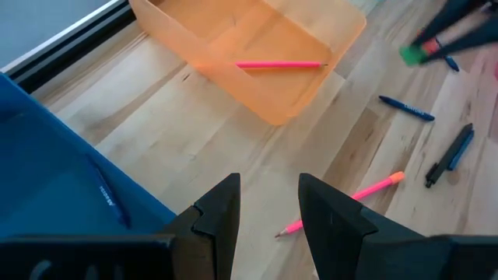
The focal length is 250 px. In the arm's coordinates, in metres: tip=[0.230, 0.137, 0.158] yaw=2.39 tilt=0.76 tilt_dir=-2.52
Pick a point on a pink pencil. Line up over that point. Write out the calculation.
Pink pencil: at (397, 177)
Spot straight below the gripper: (230, 222)
Gap right in the picture: about 0.211 m
Gap up in the picture: about 0.057 m
Picture right, in the arm's axes = (cos(yaw), sin(yaw)) = (cos(2.39), sin(2.39)) = (-0.731, 0.683)
Picture up, in the arm's axes = (-sin(yaw), cos(yaw)) = (-0.683, -0.731)
Move = gap right * picture right + gap up * picture up = 0.211 * (-0.731, 0.683) + 0.057 * (-0.683, -0.731) = (-0.193, 0.102) m
New position = tip + move = (0.230, 0.137) + (-0.193, 0.102) = (0.037, 0.239) m
Distance to move = sqrt((-0.193)^2 + 0.102^2) = 0.218 m
Already lined up (within 0.02 m)? 0.218 >= 0.02, so no
